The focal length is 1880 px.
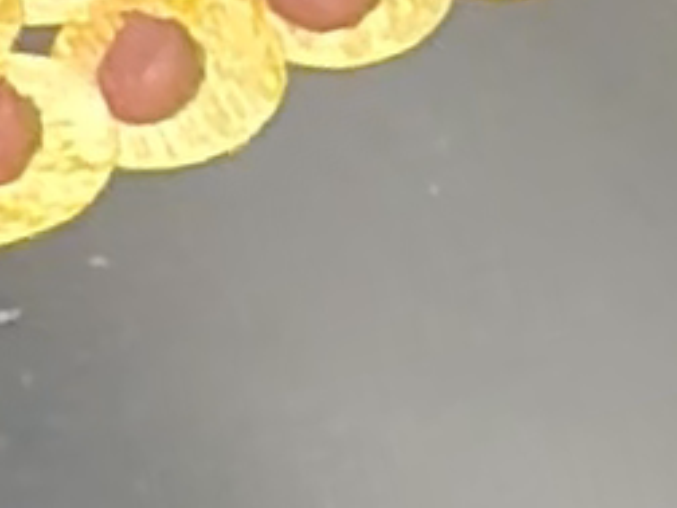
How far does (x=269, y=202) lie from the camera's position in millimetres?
630

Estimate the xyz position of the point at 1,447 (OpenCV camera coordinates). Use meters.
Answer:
(-0.103, 0.059, 0.578)

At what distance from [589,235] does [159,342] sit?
0.474 feet

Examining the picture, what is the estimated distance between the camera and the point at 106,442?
22.75 inches

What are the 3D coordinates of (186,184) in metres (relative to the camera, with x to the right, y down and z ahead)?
(-0.052, -0.024, 0.640)

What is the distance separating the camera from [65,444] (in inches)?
22.78

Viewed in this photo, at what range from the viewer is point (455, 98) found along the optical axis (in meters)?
0.66

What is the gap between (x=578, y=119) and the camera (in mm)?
647

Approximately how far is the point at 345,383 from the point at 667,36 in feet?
0.60

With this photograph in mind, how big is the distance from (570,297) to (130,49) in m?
0.17

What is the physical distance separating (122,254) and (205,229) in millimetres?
29

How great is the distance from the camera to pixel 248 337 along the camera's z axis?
601 millimetres

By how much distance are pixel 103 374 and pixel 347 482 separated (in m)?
0.09

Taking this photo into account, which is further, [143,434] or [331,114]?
[331,114]

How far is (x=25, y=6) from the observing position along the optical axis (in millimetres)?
687

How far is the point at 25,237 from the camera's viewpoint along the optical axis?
2.049 ft

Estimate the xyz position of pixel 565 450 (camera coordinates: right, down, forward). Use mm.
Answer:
(69, 60, 575)

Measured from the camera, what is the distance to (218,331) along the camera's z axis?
60.1 centimetres
